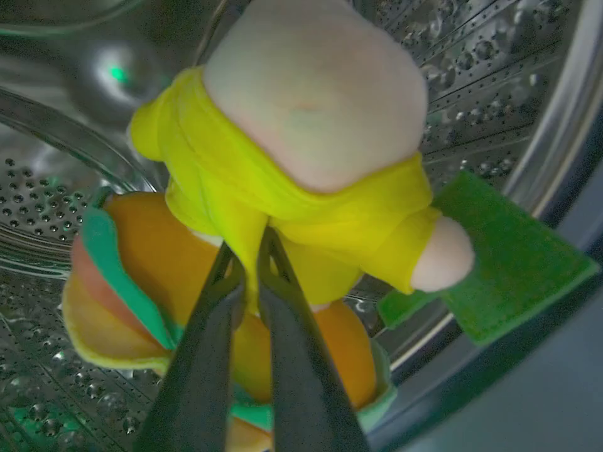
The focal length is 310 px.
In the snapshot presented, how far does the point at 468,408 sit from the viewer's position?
0.156m

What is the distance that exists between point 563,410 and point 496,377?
2.6cm

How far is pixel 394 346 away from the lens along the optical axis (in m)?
0.191

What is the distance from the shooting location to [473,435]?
0.150 meters

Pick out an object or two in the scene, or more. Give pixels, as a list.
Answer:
- plush toy (311, 112)

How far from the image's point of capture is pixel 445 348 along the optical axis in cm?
17.2

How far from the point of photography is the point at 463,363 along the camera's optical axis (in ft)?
0.535

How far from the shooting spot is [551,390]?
5.31 inches

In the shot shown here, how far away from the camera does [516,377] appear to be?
0.145 meters

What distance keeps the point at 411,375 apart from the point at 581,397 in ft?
0.235

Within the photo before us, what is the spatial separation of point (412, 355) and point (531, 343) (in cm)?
5.8

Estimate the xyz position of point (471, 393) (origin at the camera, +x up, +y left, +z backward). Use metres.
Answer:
(-0.080, -0.080, -0.157)

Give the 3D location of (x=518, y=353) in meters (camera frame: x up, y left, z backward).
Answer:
(-0.056, -0.095, -0.146)

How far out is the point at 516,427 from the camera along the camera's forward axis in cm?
14.0
